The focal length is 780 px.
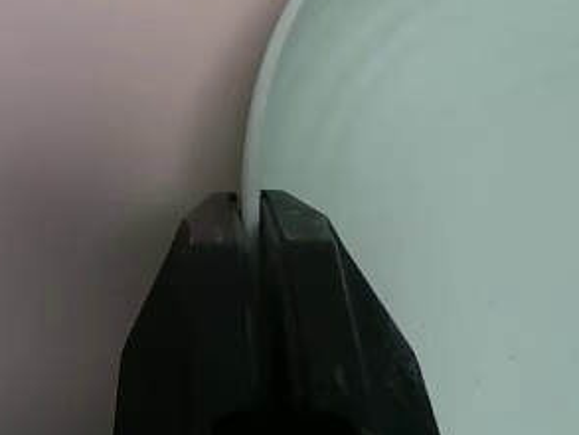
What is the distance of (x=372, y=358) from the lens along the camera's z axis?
8.4cm

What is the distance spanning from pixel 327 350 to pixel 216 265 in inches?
0.72

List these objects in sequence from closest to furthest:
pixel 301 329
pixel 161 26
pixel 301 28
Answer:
pixel 301 329 < pixel 301 28 < pixel 161 26

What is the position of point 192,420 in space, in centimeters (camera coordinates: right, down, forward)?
(-0.9, 1.9, 7.5)

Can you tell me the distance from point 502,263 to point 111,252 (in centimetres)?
6.9

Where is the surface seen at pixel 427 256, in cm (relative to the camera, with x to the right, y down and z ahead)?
(2.3, 0.6, 13.8)

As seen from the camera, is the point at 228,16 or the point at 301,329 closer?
the point at 301,329

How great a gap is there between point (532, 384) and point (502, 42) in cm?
6.1

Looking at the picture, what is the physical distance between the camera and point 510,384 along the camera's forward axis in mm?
136

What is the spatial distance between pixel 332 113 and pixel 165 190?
0.114 ft

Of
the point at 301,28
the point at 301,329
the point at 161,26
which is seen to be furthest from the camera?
the point at 161,26

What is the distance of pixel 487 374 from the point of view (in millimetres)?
136

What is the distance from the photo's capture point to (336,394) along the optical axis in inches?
3.11

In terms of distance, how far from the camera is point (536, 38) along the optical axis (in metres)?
0.151

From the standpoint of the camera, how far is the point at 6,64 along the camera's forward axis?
5.59 inches

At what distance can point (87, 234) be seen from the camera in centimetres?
14.0

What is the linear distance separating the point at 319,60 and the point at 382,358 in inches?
2.64

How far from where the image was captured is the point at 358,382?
0.265 ft

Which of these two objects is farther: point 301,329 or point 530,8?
point 530,8

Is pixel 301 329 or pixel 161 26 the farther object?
pixel 161 26

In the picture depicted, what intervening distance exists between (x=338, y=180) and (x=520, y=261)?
0.034 meters

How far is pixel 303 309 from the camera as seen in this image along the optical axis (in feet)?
0.290

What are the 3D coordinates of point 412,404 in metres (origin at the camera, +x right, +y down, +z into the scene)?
(0.012, 0.018, 0.080)
